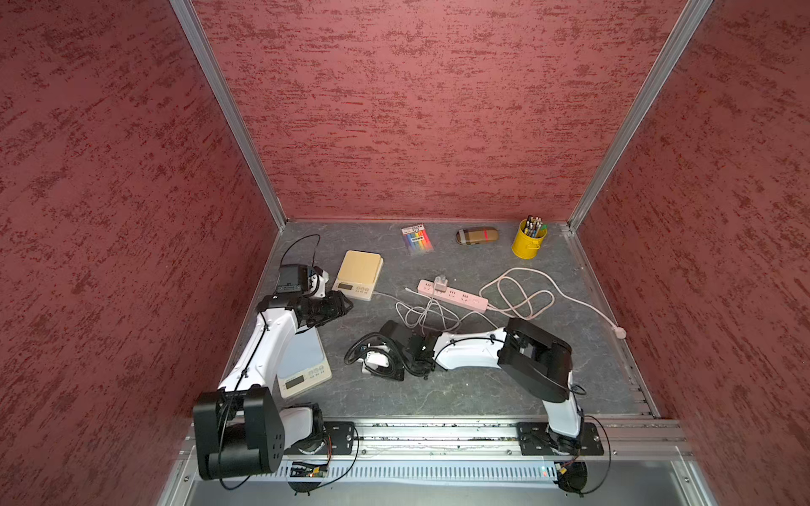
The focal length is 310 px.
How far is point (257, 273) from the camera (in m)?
1.10
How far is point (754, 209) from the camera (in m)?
0.61
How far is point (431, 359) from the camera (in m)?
0.64
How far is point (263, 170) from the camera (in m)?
1.07
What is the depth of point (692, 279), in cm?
74.1
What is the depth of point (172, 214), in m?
0.71
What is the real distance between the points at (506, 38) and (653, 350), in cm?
93.2
